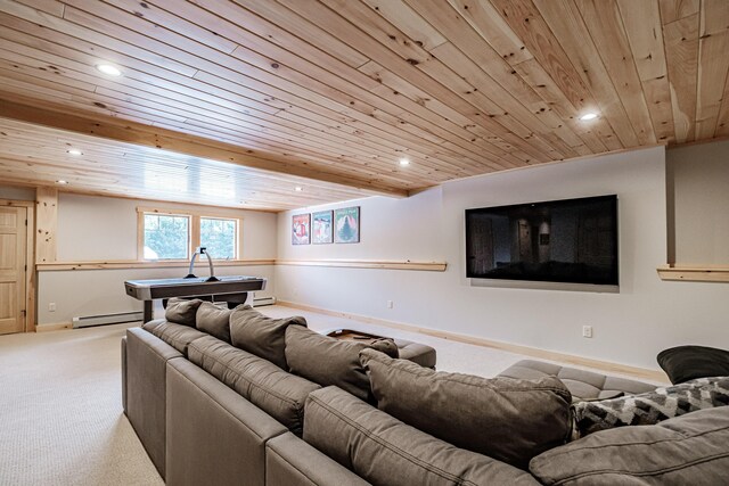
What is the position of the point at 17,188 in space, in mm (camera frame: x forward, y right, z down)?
(5000, -4991, -787)

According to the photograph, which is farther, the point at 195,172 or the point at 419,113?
the point at 195,172

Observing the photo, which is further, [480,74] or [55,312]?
[55,312]

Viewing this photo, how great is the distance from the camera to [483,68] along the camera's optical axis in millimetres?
1901

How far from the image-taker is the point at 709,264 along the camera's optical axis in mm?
3096

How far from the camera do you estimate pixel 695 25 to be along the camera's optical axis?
1557 mm

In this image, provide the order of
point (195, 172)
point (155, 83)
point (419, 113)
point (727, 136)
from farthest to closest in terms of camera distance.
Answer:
point (195, 172) > point (727, 136) > point (419, 113) > point (155, 83)

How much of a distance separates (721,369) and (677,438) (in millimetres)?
1923

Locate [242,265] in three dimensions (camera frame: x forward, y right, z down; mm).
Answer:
(7309, -2576, 479)

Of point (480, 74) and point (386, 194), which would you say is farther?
point (386, 194)

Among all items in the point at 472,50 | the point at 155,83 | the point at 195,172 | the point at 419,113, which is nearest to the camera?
the point at 472,50

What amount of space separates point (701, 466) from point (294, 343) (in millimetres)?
1258

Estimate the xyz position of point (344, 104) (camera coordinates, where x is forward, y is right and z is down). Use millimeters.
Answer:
(2340, -134, -936)

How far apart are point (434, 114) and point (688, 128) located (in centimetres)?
218

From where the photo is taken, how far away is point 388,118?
258cm

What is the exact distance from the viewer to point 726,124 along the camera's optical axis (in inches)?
109

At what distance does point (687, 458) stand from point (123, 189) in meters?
6.24

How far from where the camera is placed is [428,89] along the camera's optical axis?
6.95 ft

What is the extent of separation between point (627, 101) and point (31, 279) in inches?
288

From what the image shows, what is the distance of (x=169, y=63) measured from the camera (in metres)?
1.84

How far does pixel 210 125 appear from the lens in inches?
108

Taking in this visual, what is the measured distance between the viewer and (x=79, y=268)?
5430 millimetres

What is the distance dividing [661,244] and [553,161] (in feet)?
4.20
